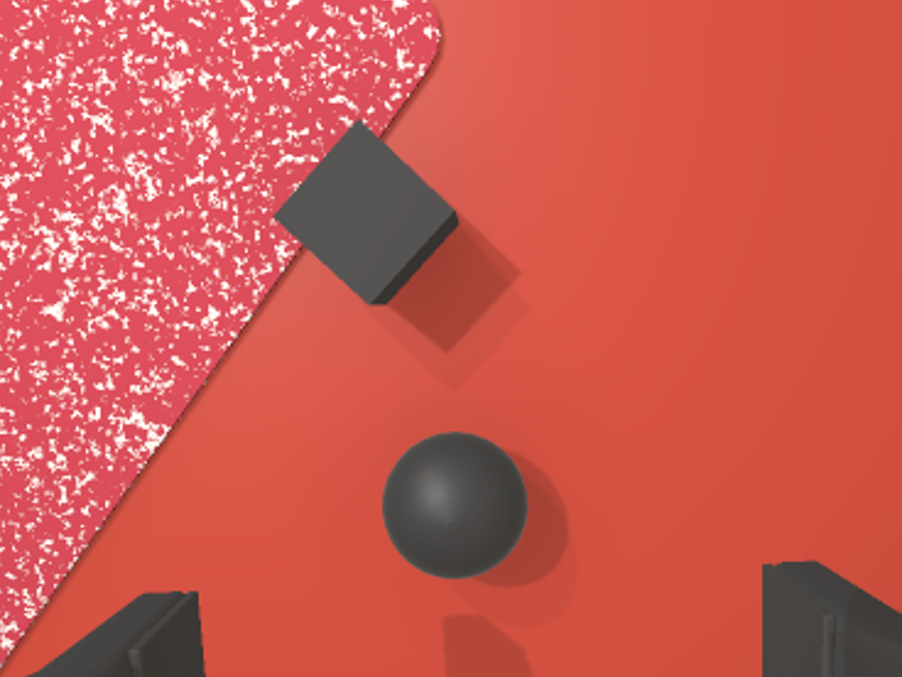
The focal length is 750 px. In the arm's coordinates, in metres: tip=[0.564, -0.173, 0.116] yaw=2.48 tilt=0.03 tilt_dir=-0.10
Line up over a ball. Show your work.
Ball: pixel (454, 506)
Spot straight below the gripper: (486, 540)
Gap right in the image ~ -0.007 m
Gap up in the image ~ 0.009 m
Image right, in the arm's axes = (cos(yaw), sin(yaw)) = (cos(2.48), sin(2.48)) = (-0.789, 0.614)
Image up, in the arm's axes = (-sin(yaw), cos(yaw)) = (-0.614, -0.789)
Move = gap right * image right + gap up * image up = -0.007 * (-0.789, 0.614) + 0.009 * (-0.614, -0.789) = (0.000, -0.011) m
Target = tip + move = (0.564, -0.173) + (0.000, -0.011) = (0.564, -0.184) m
Length of the move = sqrt(0.000**2 + (-0.011)**2) = 0.011 m
Lined up already (within 0.02 m)? 0.011 < 0.02, so yes
